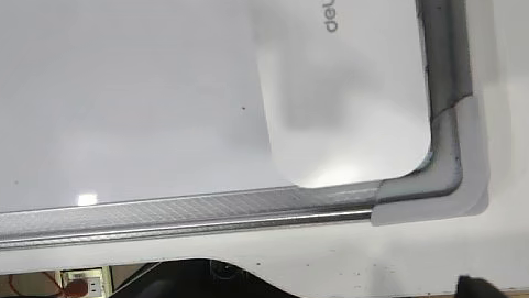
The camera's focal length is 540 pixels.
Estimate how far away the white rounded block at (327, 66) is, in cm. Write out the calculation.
Real size ≈ 6.1 cm
Edge pixels: (260, 76), (423, 54)
Apparent size = √((423 − 260)² + (76 − 54)²) = 164 px
Depth = focal length × real size ÷ apparent size = 540 × 6.1 ÷ 164 = 20.1 cm
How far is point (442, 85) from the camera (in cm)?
22.1
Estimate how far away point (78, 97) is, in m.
0.25
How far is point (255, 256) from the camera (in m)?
0.25
